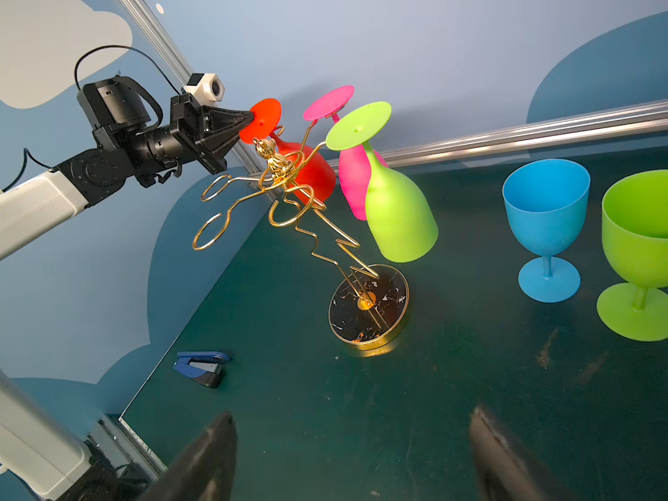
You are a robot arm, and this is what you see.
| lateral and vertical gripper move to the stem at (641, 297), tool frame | Right 13.6 inches and down 4.7 inches. |
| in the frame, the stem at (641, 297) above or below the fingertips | Above. |
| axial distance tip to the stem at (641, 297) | 8.9 inches. |
